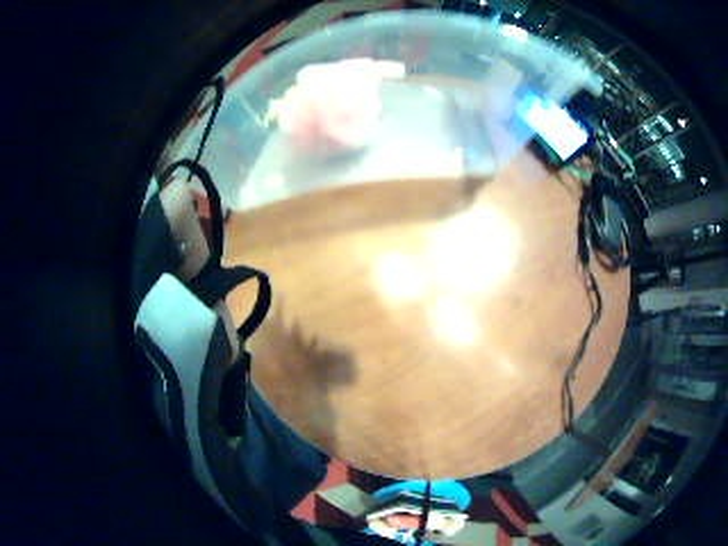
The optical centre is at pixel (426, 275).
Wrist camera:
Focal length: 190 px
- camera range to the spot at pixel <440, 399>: 188 millimetres.
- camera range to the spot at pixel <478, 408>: 187 millimetres.
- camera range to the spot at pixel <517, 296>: 214 millimetres.
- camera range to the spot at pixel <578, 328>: 213 millimetres.
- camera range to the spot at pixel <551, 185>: 248 millimetres.
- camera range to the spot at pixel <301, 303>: 196 millimetres.
